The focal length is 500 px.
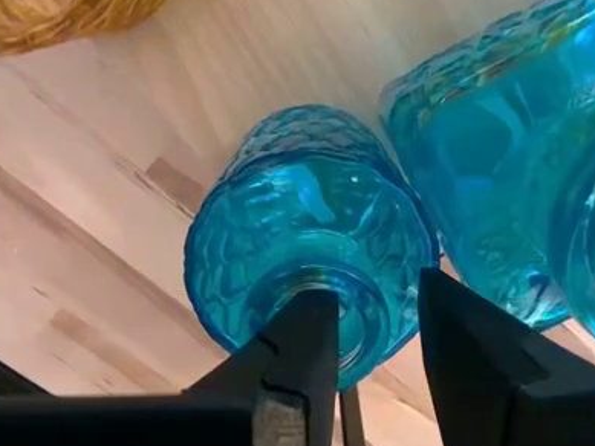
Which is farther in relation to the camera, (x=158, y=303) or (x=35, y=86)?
(x=158, y=303)

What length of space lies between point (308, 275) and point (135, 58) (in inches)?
6.65

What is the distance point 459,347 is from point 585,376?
2.0 cm

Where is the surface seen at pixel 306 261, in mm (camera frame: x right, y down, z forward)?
(2, 8, 102)

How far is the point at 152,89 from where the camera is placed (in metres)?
0.231

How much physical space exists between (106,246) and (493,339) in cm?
22.9

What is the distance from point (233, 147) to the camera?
0.239m

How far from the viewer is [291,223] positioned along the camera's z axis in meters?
0.103

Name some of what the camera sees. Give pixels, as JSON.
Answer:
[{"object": "small cyan faceted glass vase", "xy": [299, 229]}]

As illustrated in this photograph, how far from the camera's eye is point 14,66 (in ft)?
0.754

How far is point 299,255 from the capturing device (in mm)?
102

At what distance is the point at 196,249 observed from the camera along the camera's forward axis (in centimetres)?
10.9

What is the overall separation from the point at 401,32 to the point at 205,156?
0.353 feet

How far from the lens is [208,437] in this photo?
0.036m

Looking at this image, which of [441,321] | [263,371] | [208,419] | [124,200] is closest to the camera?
[208,419]

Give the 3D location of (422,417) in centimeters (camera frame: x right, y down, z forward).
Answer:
(7.6, 11.7, 29.7)

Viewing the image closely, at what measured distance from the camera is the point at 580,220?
78mm

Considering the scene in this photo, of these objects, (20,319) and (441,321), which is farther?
(20,319)
